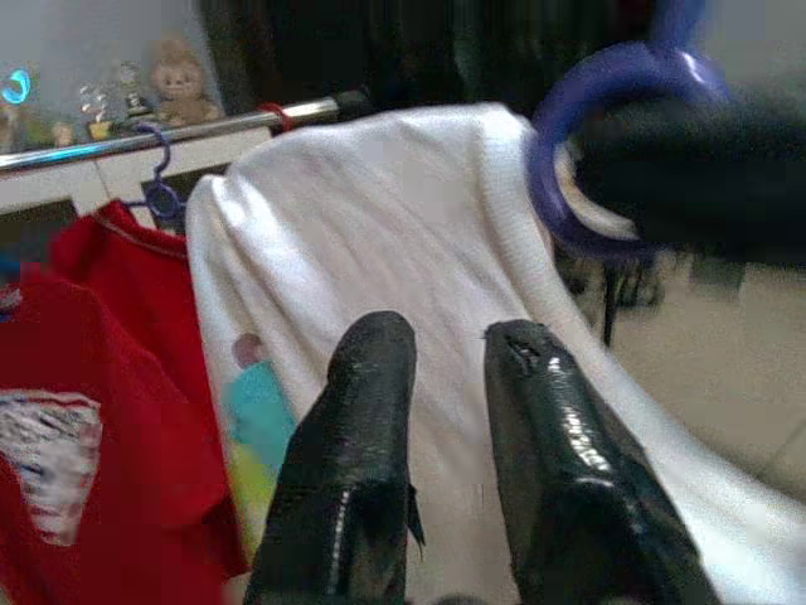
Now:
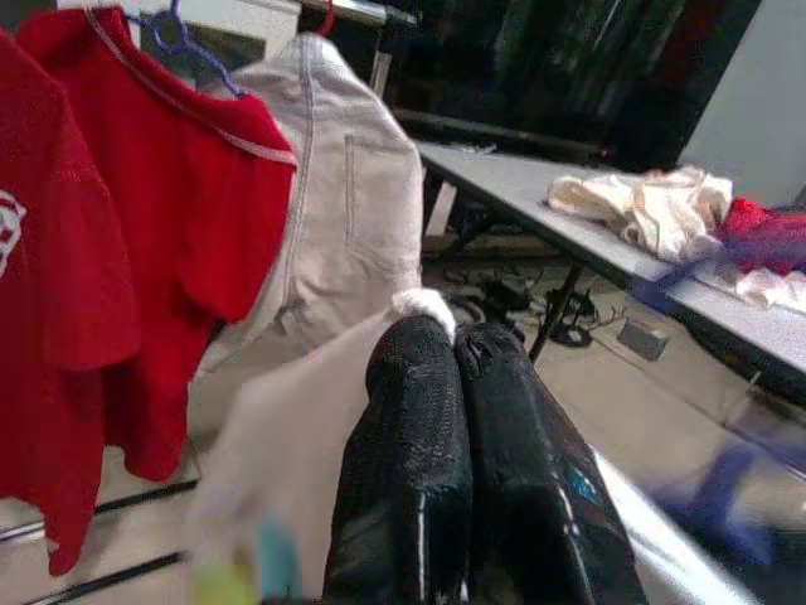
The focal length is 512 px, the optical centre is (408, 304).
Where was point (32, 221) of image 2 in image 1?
[107, 410]
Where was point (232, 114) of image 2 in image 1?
hidden
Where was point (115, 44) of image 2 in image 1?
[123, 230]
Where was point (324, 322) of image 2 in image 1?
hidden
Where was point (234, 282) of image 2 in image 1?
hidden
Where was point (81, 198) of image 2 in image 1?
[137, 375]
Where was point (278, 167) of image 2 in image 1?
hidden
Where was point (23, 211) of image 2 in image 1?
[97, 405]
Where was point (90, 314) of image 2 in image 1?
[179, 470]
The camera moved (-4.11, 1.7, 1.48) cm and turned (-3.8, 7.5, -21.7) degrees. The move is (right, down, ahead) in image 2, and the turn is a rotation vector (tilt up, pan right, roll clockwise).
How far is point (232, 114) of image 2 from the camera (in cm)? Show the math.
Same point in image 1: hidden, so can't triangulate
Depth ~ 53.5 cm
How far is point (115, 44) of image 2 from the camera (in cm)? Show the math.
Same point in image 1: (123, 230)
Lens distortion: small
Without the rotation = (123, 230) rotated by (3.8, -7.5, 21.7) degrees = (84, 63)
Disparity in x = 84 - 115 = -31 px
Pixels from centre = 84 - 408 = -324 px
Depth = (focal length * move right - pixels from centre * move ahead) / disparity = (512 * (-4.11) - (-324) * 1.48) / (-31) = (-2104.32 - (-479.52)) / (-31) = -1624.8 / (-31) = 52.4 cm
